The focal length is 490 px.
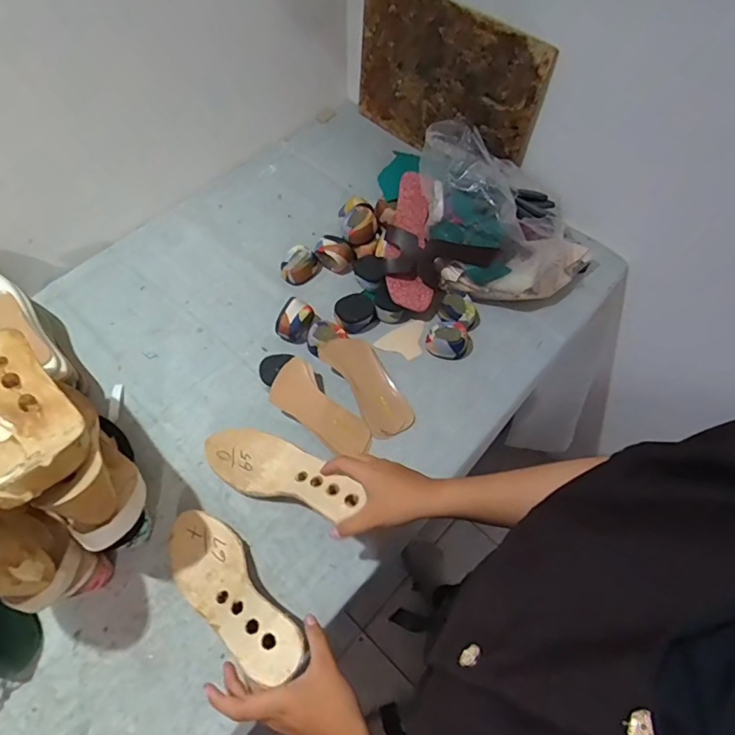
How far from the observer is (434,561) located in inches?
49.34

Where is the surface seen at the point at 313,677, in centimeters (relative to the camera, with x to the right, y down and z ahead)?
(-5.0, 28.7, 45.1)

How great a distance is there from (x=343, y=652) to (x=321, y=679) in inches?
33.18

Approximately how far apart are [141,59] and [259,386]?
0.578m

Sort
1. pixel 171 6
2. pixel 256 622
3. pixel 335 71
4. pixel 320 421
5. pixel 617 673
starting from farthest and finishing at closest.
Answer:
1. pixel 335 71
2. pixel 171 6
3. pixel 320 421
4. pixel 256 622
5. pixel 617 673

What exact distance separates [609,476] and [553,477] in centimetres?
17.6

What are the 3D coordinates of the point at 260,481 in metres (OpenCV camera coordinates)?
(-0.137, 0.146, 0.623)

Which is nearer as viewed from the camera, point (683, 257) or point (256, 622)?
point (256, 622)

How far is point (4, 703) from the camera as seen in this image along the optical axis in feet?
1.719

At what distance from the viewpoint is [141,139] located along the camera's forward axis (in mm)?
832

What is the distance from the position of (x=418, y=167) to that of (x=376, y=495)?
1.774 ft

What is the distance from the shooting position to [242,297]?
0.790 metres

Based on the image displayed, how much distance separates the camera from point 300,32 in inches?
34.32

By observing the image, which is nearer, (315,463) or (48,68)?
(315,463)

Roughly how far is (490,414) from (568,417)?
47.4 centimetres

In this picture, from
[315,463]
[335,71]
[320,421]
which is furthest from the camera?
[335,71]

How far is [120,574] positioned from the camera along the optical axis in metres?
0.586

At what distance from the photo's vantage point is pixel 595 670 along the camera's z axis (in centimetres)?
22.2

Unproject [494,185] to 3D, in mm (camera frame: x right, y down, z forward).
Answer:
(173, -249, 664)

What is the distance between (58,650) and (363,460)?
1.328 feet

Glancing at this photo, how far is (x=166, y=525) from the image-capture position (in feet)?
2.021

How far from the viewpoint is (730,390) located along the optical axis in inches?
36.64

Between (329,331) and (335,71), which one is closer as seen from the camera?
(329,331)
